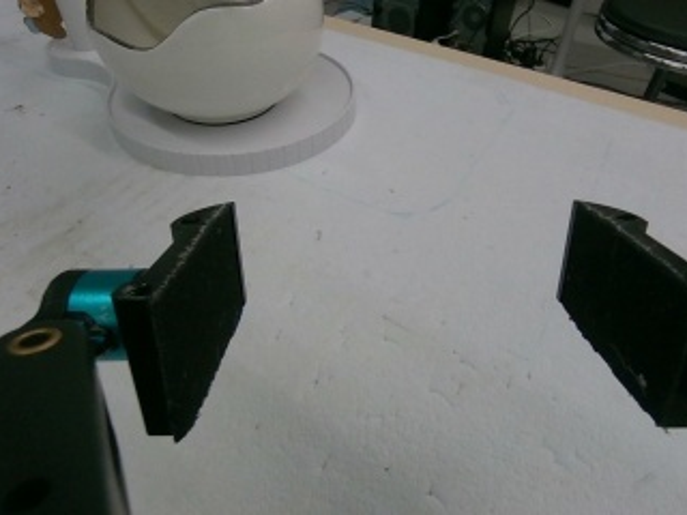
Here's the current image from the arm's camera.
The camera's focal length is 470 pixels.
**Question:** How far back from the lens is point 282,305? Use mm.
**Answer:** 215 mm

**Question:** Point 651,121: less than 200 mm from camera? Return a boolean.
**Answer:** false

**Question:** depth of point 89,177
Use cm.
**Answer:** 28.0 cm

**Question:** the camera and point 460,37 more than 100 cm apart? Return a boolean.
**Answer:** true

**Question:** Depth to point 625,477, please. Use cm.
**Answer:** 16.1 cm

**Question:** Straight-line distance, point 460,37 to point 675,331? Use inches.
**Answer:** 69.1 in

